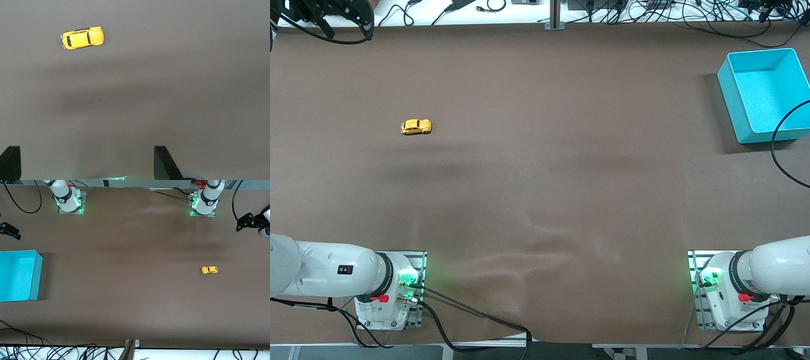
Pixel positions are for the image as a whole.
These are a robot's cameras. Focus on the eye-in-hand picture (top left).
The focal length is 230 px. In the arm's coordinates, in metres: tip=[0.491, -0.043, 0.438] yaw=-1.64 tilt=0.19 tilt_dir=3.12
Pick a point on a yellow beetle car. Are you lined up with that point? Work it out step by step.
Yellow beetle car: pixel (82, 38)
Where the gripper would land: (95, 42)
Error right in the image ≈ -0.033 m
Error up in the image ≈ 0.011 m
Image right, in the arm's axes = (cos(yaw), sin(yaw)) = (cos(-1.64), sin(-1.64)) = (-0.069, -0.998)
Image up, in the arm's axes = (-sin(yaw), cos(yaw)) = (0.998, -0.069)
Move = error right × image right + error up × image up = -0.033 × (-0.069, -0.998) + 0.011 × (0.998, -0.069) = (0.013, 0.032) m
New position = tip + move = (0.491, -0.043) + (0.013, 0.032) = (0.504, -0.011) m
Distance to move = √(0.013² + 0.032²) = 0.035 m
Lined up (within 0.02 m)? 0.035 ≥ 0.02, so no
